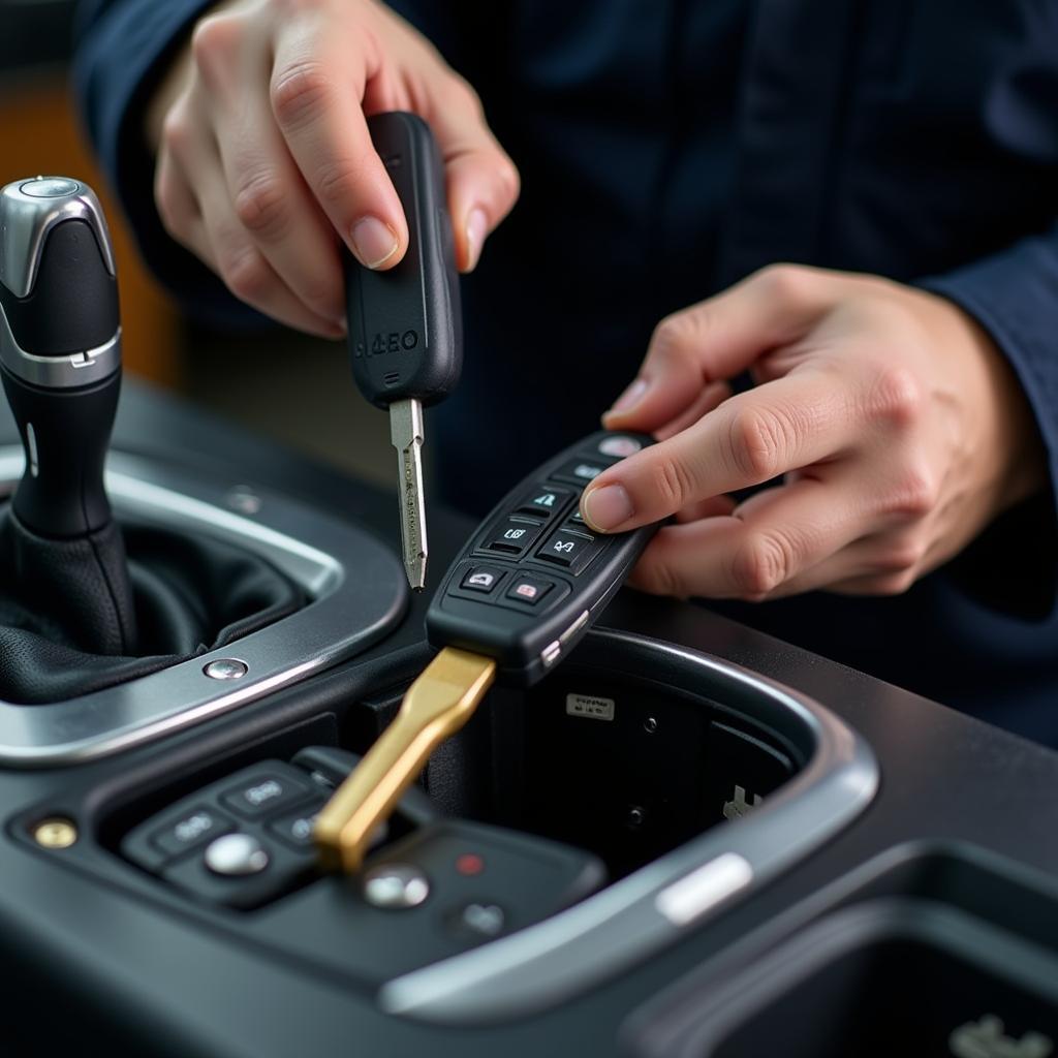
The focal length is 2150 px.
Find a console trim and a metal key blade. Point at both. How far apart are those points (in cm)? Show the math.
Console trim: at (653, 887), depth ≈ 45.5 cm
Metal key blade: at (400, 754), depth ≈ 48.3 cm
Offset in the image plane ≈ 6.1 cm
Depth offset = 48.3 − 45.5 = 2.8 cm
Straight-line distance = √(offset in the image plane² + depth offset²) = √(6.1² + 2.8²) = 6.7 cm
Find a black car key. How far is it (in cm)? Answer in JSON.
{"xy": [408, 318], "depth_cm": 57.7}
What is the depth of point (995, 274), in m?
0.67
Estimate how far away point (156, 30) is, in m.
0.75
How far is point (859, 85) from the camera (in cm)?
72.7
